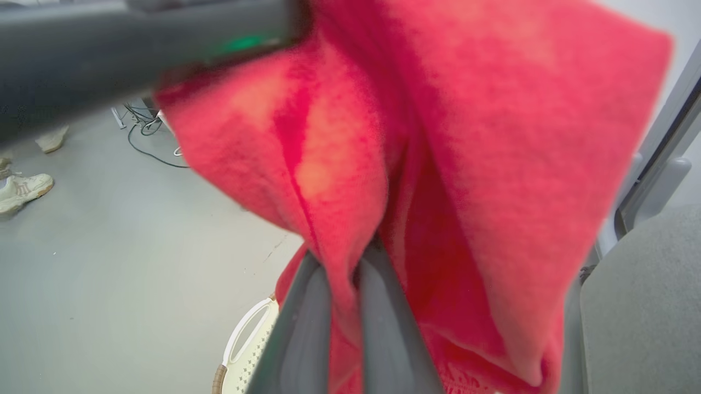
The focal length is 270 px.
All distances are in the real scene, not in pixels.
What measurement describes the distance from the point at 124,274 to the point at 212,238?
0.259m

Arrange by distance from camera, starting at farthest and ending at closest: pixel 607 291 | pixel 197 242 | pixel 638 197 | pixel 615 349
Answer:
1. pixel 197 242
2. pixel 638 197
3. pixel 607 291
4. pixel 615 349

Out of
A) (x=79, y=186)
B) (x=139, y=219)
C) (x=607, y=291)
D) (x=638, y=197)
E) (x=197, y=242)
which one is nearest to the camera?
(x=607, y=291)

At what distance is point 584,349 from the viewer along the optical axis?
36.3cm

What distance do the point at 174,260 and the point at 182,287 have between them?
0.367ft

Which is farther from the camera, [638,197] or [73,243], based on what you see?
[73,243]

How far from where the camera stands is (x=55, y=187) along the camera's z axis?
3.948ft

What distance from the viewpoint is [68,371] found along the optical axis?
1.804 feet

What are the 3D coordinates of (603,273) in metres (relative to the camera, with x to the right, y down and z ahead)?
(0.378, 0.115, 0.374)

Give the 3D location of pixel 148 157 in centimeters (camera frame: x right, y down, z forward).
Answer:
(-96.7, -18.4, 127.1)

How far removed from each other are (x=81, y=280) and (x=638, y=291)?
1.218m

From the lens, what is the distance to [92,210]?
100.7 cm

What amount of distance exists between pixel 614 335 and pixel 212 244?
2.859 feet

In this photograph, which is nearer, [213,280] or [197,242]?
[213,280]

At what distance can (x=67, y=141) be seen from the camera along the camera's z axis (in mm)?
1630

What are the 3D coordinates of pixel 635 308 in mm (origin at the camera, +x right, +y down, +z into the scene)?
(332, 132, 286)

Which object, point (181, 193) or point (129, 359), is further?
point (181, 193)

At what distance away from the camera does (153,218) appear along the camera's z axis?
0.920 metres

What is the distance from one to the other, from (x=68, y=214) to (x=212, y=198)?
0.628m

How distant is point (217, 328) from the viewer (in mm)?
589

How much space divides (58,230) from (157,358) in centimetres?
80.4

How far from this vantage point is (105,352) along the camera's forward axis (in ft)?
1.892

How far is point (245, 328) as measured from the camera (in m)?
0.412
